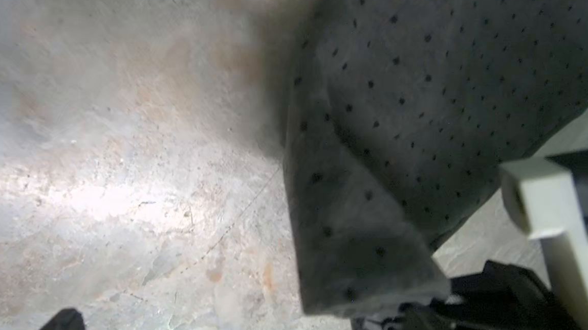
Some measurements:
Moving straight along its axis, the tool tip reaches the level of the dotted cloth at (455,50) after 17.5 cm.
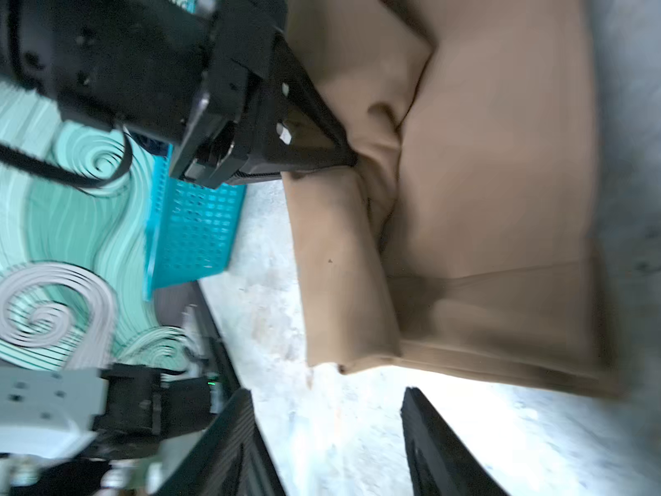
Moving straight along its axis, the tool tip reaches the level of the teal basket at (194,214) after 27.4 cm.
